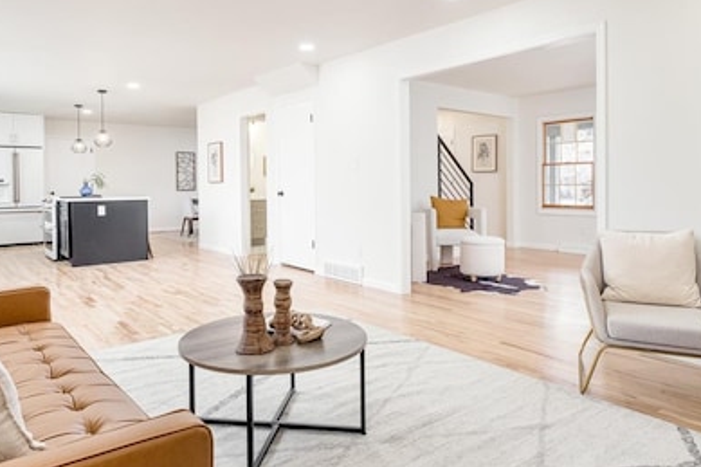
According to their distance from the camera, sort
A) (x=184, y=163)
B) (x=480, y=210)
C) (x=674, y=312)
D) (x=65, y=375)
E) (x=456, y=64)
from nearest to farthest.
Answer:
(x=65, y=375) → (x=674, y=312) → (x=456, y=64) → (x=480, y=210) → (x=184, y=163)

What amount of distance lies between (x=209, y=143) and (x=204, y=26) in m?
4.09

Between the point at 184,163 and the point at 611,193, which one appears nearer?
the point at 611,193

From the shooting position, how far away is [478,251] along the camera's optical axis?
566cm

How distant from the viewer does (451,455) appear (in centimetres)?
220

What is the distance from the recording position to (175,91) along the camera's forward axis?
728 centimetres

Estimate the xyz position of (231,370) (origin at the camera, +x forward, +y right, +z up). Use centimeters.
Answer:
(192, -44, -50)

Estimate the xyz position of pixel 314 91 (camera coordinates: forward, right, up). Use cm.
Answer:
(601, -44, 172)

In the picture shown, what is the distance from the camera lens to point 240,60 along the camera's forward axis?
18.4ft

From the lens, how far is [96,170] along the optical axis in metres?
10.4

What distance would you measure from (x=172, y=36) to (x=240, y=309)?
103 inches

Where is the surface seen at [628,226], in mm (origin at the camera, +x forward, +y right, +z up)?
(3412, 1804, 60)

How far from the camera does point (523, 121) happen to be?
8124 mm

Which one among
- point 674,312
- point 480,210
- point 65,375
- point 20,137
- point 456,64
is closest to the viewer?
point 65,375

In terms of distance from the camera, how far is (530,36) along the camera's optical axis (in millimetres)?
3830

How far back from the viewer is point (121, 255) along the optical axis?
23.6ft

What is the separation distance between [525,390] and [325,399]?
106 centimetres

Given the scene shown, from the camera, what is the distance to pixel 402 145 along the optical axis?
498 centimetres

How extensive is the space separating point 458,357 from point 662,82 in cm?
213

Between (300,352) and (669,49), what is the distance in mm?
2873

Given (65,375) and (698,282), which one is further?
(698,282)

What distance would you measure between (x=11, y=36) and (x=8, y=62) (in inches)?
44.1

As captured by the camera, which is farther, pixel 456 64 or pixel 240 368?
pixel 456 64
